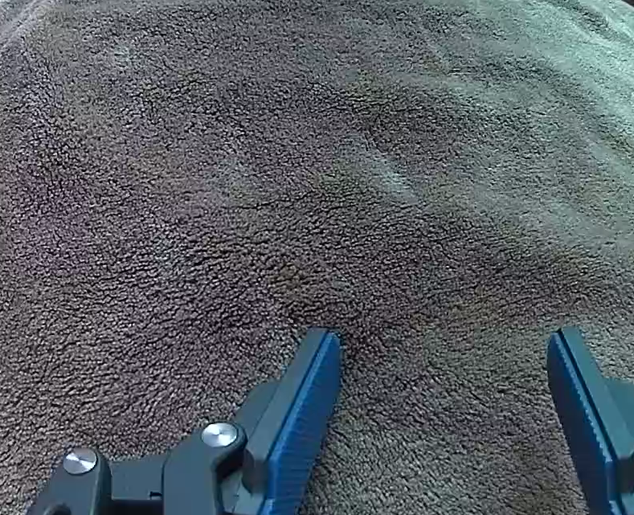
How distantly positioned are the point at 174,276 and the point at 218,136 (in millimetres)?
51

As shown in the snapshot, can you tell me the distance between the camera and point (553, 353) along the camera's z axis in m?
0.11

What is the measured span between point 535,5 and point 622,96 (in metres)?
0.08

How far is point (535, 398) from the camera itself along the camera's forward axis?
0.12 m

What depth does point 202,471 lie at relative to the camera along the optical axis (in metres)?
0.07

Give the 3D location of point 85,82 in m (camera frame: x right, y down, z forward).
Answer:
(-0.085, -0.057, 0.154)

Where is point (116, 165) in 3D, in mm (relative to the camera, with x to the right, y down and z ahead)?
(-62, -26, 140)

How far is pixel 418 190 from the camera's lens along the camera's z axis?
156 mm

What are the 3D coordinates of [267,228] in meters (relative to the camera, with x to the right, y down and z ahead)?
(-0.014, -0.008, 0.139)

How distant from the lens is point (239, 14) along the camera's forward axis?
0.19 metres

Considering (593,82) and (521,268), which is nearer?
(521,268)

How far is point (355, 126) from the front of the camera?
0.17 meters

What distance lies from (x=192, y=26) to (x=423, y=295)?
0.14 meters

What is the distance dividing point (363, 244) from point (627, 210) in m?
0.11

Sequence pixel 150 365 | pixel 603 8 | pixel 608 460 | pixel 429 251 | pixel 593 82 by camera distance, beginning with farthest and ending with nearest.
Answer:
pixel 603 8, pixel 593 82, pixel 429 251, pixel 150 365, pixel 608 460

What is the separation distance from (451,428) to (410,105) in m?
0.12

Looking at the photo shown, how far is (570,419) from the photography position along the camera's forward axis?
0.09m

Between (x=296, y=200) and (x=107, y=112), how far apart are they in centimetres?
7.2

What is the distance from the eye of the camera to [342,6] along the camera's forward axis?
20.3 cm

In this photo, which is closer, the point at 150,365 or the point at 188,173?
the point at 150,365

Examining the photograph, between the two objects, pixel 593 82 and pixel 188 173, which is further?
pixel 593 82

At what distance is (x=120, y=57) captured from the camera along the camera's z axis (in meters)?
0.16

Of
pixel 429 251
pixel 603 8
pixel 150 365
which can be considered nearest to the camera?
pixel 150 365
